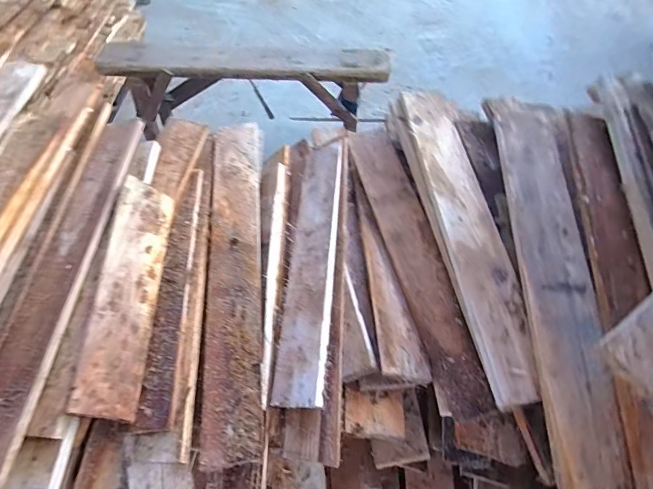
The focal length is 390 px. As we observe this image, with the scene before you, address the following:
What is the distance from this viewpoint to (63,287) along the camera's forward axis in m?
0.448

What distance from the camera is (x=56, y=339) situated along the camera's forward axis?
424 millimetres

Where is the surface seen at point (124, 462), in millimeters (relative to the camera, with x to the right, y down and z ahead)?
(-247, 265, 455)

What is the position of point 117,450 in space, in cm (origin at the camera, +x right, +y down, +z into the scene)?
(-26.1, 25.7, 46.4)

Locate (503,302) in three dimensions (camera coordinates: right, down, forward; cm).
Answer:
(21.3, 7.1, 48.8)

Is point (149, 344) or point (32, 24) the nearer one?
point (149, 344)

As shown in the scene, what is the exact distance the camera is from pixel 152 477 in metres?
0.447

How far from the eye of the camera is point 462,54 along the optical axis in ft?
7.270

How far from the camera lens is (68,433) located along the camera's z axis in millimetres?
404

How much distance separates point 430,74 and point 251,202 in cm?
188.0

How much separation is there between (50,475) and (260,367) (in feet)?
0.804

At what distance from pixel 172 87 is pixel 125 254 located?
4.303 ft

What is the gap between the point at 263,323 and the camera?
522 millimetres

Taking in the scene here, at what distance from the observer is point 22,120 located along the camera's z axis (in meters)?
0.548

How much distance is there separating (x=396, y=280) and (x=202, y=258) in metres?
0.280

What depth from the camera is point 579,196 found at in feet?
1.722

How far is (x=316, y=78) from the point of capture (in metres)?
1.275

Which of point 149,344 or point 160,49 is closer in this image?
point 149,344

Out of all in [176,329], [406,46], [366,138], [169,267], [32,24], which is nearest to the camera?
[176,329]

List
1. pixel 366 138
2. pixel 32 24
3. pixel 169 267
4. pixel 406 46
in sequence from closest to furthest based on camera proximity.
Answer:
pixel 169 267 < pixel 366 138 < pixel 32 24 < pixel 406 46

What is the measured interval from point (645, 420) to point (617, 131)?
36.6cm

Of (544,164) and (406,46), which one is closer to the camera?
(544,164)

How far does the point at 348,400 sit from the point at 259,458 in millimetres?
123
